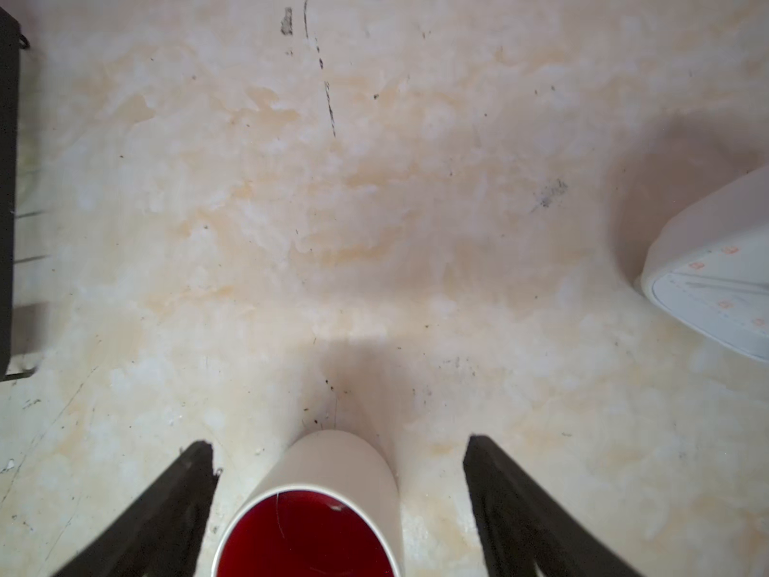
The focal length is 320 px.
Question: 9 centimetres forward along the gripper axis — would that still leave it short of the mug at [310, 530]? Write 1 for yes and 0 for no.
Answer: 0

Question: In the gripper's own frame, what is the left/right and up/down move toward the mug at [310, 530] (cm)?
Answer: 1.8 centimetres left and 14.0 centimetres down

